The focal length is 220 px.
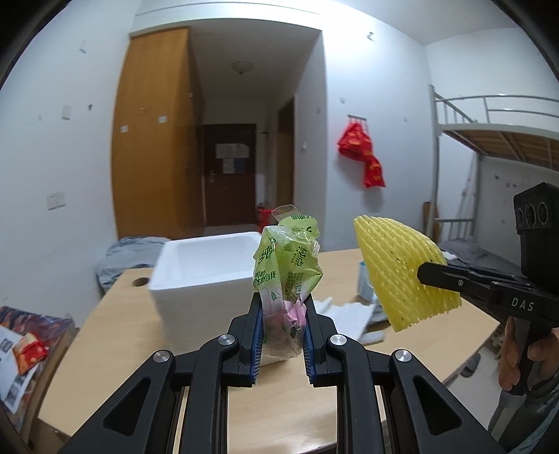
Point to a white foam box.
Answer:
(195,276)

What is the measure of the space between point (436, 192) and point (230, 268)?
5.388ft

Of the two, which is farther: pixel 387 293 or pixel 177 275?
pixel 177 275

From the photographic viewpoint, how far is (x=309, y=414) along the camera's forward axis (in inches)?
8.21

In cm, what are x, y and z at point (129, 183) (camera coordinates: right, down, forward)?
(-124.9, -49.0, 140.8)

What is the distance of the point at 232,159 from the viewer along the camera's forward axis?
3.90 metres

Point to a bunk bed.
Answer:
[495,140]

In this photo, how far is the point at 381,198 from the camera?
1.94 metres

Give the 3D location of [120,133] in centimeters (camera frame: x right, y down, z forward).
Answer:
(-133.8, -91.6, 124.0)

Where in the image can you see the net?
(401, 272)

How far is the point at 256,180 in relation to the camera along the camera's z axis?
414.9cm

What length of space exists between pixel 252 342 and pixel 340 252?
2.377ft

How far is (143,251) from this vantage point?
1357 mm

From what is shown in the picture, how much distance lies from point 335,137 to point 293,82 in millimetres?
1277

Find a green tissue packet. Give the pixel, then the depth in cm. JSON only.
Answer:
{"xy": [284, 265], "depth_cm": 11.5}

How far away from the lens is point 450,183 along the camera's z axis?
6.172 ft

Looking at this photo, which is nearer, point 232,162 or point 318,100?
point 318,100

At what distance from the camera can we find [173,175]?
5.058 ft

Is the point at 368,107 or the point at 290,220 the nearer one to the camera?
the point at 290,220

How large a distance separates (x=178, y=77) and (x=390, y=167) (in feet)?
7.03

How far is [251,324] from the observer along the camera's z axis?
0.09 metres
